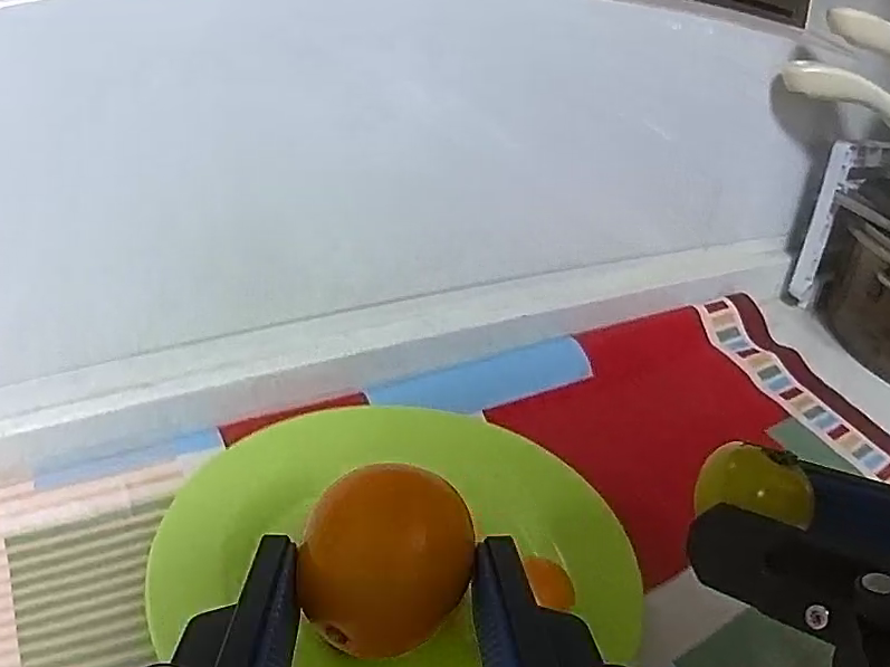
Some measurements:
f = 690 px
Pick the nearer of the large orange and the green plate.
Options: the green plate | the large orange
the large orange
the large orange how wide
Options: 18 mm | 30 mm
30 mm
